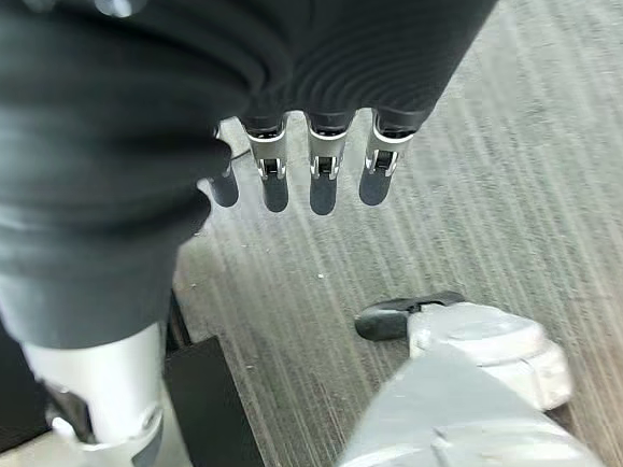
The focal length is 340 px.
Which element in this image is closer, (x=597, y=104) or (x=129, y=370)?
(x=129, y=370)

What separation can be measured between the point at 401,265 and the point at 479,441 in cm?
44.2

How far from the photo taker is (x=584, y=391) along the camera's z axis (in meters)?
0.545

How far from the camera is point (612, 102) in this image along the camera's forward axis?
0.548 metres

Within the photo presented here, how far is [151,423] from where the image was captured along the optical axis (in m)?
0.092

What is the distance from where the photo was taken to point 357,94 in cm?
8.9

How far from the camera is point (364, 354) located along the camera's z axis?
634 millimetres

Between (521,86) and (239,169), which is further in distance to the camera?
(239,169)

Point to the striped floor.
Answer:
[525,140]

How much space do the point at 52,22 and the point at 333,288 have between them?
630mm

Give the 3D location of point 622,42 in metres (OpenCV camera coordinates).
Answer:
(0.472, -0.290, 0.547)

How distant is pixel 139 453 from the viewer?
0.093 m

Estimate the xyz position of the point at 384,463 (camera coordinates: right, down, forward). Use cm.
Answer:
(4.1, 13.0, 18.6)

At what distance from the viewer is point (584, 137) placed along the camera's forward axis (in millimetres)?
557

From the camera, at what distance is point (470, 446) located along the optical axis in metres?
0.186

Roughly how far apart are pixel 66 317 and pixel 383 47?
0.081m

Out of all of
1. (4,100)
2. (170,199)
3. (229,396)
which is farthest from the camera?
(229,396)

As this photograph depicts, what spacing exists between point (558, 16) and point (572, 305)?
0.456 metres
